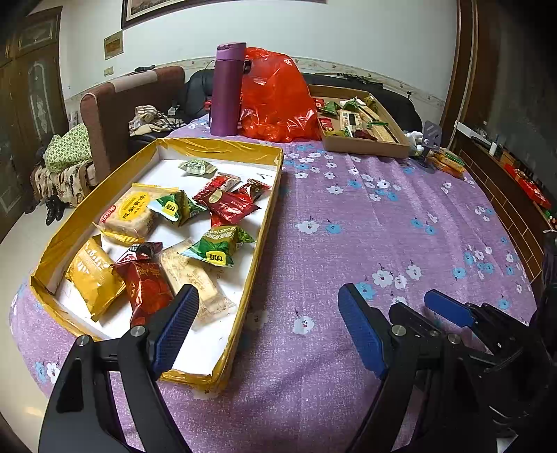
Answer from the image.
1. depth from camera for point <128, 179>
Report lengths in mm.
approximately 275 mm
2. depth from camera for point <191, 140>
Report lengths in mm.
approximately 326 mm
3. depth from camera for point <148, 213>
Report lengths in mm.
approximately 220 mm
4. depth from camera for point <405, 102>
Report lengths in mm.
approximately 1159 mm
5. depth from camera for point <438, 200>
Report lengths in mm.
approximately 303 mm
